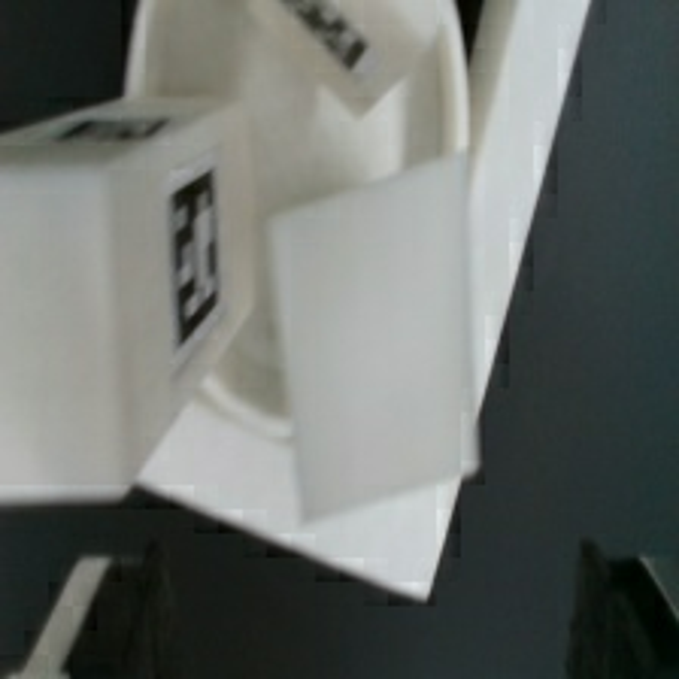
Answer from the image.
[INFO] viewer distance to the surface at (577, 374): 0.197 metres
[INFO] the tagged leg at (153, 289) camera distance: 0.099 metres
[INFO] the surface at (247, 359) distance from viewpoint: 0.169 metres
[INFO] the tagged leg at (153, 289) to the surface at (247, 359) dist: 0.070 metres
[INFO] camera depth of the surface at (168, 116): 0.120 metres
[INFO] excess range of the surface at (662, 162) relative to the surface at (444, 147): 0.027 metres
